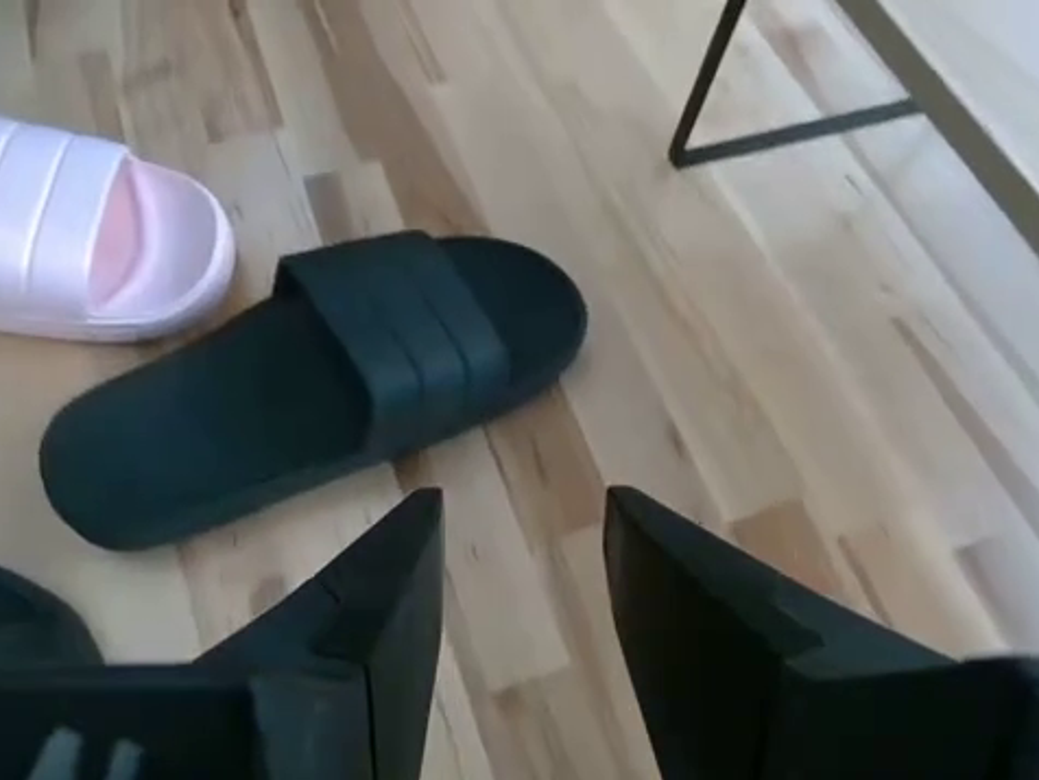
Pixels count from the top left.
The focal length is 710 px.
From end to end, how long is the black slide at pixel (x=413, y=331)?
23.8 centimetres

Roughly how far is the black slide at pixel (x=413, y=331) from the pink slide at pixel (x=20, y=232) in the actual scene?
17.9 centimetres

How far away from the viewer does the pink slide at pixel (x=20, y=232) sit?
30.4 centimetres

